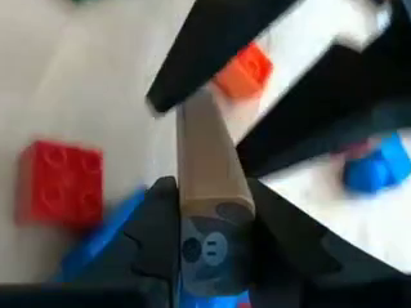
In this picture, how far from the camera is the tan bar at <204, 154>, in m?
The tan bar at <204, 154> sits about 0.100 m away.
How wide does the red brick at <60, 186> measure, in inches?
Roughly 1.4 in.
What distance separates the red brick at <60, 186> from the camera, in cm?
Its depth is about 16.2 cm.
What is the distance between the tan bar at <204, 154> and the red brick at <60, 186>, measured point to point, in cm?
Looks like 8.2 cm.
